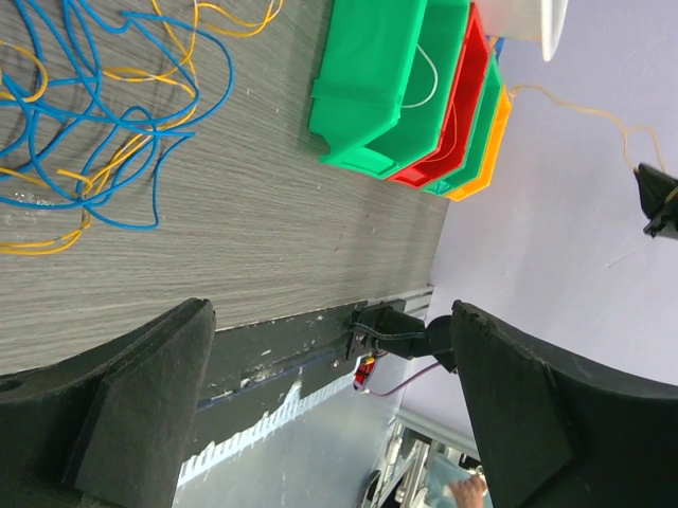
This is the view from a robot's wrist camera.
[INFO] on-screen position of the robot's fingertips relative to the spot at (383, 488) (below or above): above
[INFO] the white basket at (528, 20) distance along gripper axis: 31.7cm
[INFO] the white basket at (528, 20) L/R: right
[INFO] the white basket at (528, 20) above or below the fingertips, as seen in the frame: above
